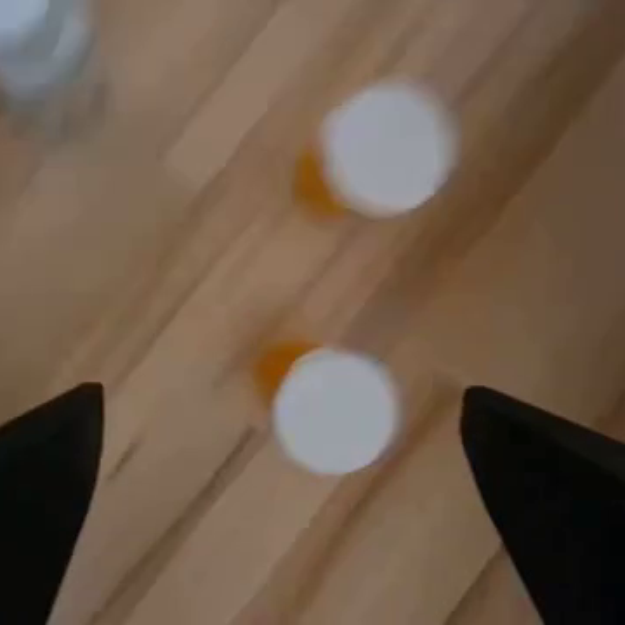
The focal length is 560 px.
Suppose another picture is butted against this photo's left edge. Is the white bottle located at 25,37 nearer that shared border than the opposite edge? yes
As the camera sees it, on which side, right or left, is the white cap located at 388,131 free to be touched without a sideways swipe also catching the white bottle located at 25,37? right
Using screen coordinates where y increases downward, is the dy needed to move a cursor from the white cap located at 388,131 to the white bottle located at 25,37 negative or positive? negative
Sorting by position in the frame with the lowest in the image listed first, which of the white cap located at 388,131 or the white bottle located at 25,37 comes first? the white cap
